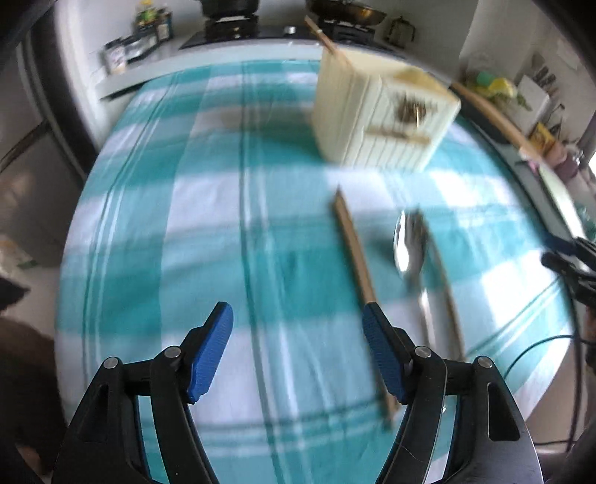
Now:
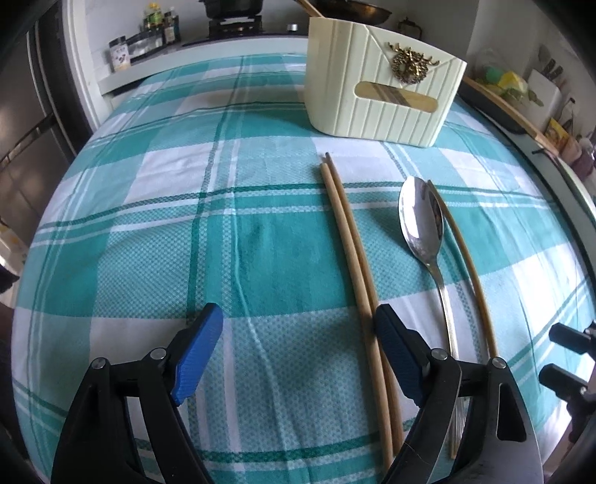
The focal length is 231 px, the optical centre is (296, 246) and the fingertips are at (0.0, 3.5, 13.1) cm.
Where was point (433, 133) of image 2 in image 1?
[424, 160]
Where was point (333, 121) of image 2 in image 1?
[343, 154]
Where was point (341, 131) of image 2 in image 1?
[348, 161]
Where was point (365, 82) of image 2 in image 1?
[373, 125]
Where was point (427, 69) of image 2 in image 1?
[425, 112]
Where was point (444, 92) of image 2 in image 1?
[437, 128]
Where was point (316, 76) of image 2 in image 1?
[329, 111]
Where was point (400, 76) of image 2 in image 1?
[402, 119]
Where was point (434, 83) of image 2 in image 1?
[430, 123]
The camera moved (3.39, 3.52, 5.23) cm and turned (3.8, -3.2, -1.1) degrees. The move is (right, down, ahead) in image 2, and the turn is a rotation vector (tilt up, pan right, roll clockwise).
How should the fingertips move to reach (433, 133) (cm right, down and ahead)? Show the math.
In image 1: (424, 160)
Lens distortion: too large to triangulate
Depth by eye ~ 21.0 cm
Right of the camera ~ 16.0 cm
Down from the camera ~ -13.1 cm
From the fingertips = (right, down, depth) - fingertips = (16.0, -13.1, 21.0) - (0.0, 3.5, 13.1) = (16.0, -16.6, 7.9) cm
Is that point where the fingertips would close? no
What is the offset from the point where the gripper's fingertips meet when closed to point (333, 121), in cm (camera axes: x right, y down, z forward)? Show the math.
In image 1: (343, 154)
Lens distortion: too large to triangulate
Depth by eye ~ 20.3 cm
Right of the camera ~ 3.8 cm
Down from the camera ~ -12.5 cm
From the fingertips = (right, down, depth) - fingertips = (3.8, -12.5, 20.3) - (0.0, 3.5, 13.1) = (3.8, -16.0, 7.2) cm
Is that point where the fingertips would close? no
